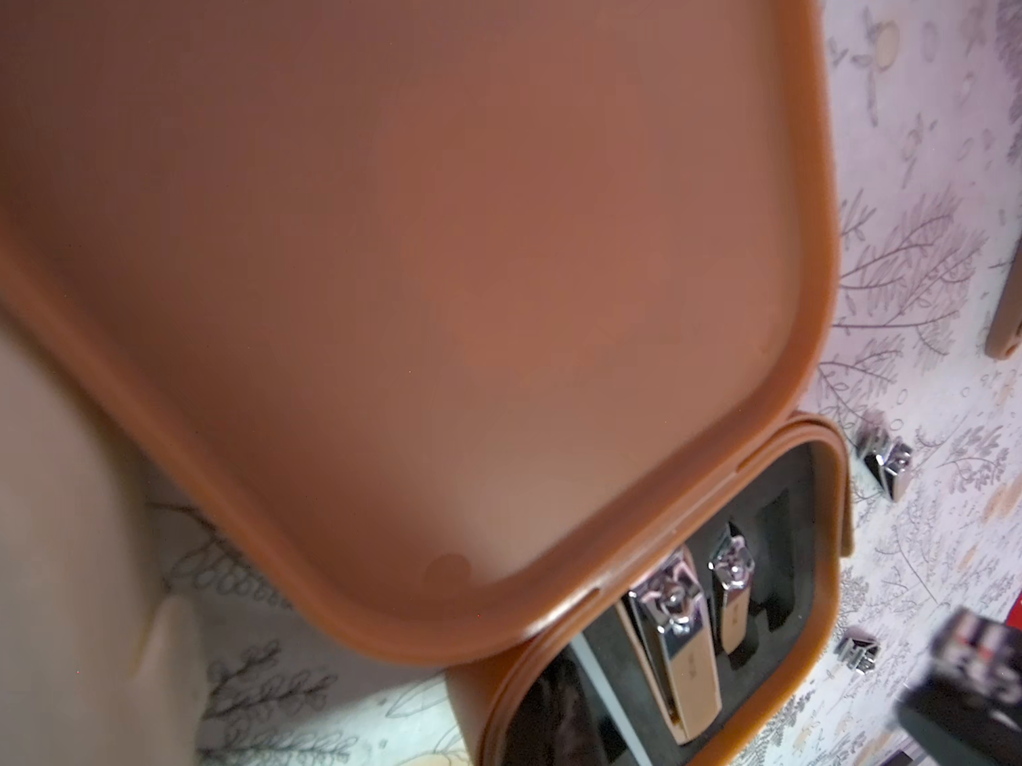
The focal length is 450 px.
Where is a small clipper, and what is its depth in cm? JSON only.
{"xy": [732, 560], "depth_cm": 11.1}
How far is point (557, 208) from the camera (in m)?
0.064
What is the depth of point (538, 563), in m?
0.083
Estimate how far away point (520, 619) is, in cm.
7.7
